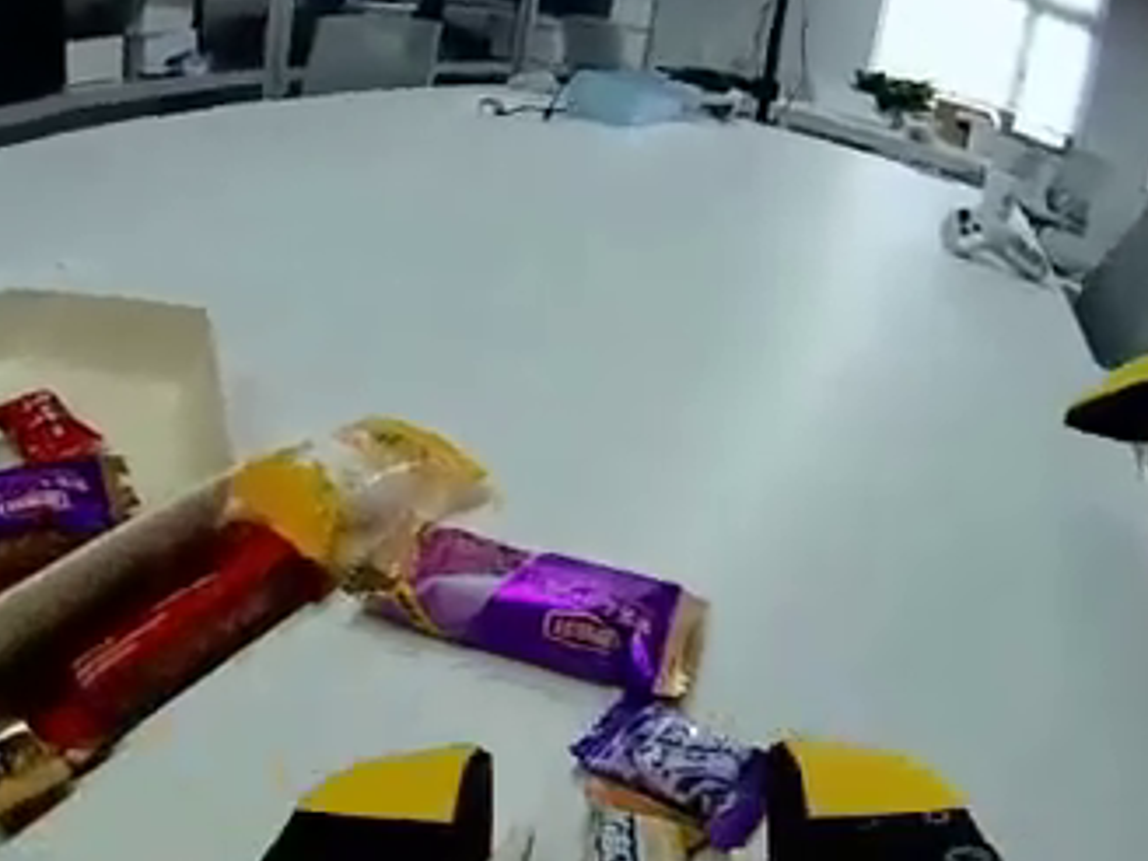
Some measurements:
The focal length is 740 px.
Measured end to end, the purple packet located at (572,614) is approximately 0.076 m.
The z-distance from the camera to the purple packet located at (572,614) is 0.171 m.
